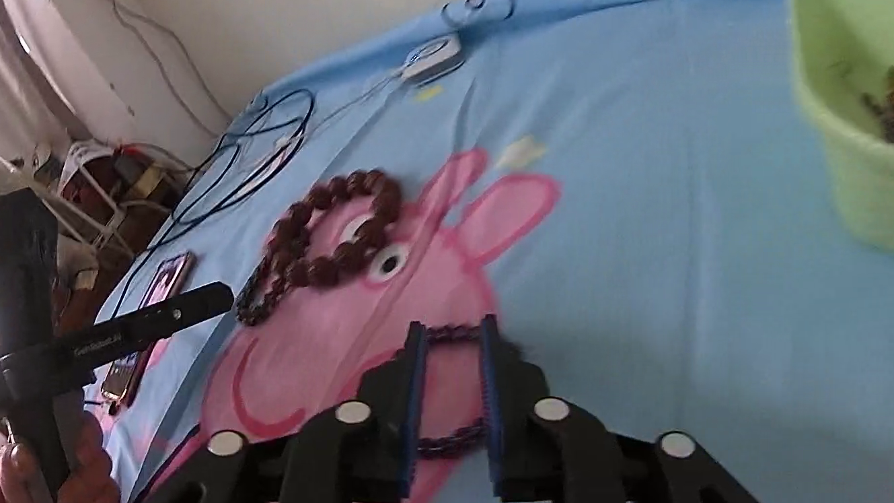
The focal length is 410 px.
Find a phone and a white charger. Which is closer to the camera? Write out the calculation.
Phone: at (169, 276), depth ~ 33.6 cm
White charger: at (434, 54), depth ~ 37.3 cm
Compare the depths: 33.6 < 37.3
Answer: phone
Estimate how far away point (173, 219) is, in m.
0.451
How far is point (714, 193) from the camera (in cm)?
14.0
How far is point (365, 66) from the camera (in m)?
0.465
